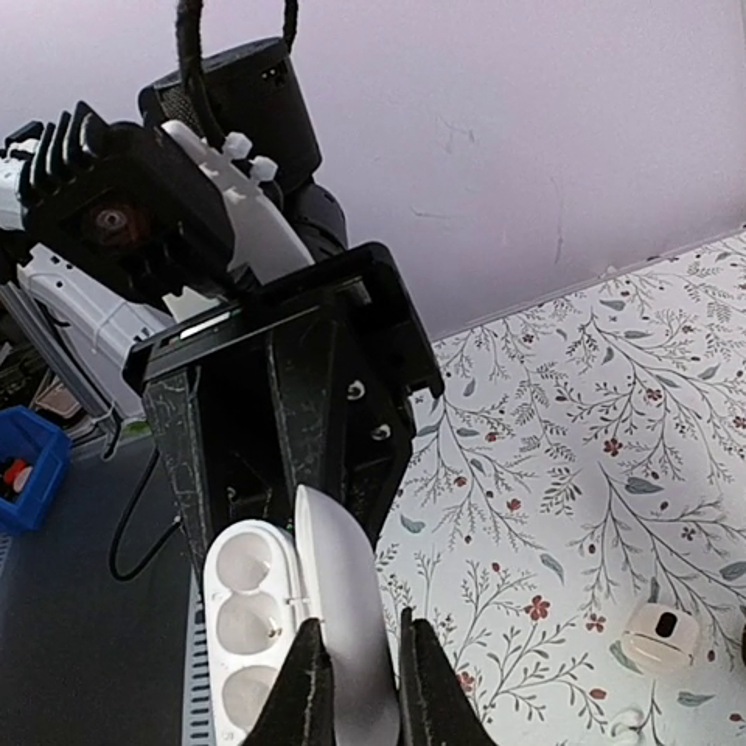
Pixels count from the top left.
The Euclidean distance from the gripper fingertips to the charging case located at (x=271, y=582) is 2cm.
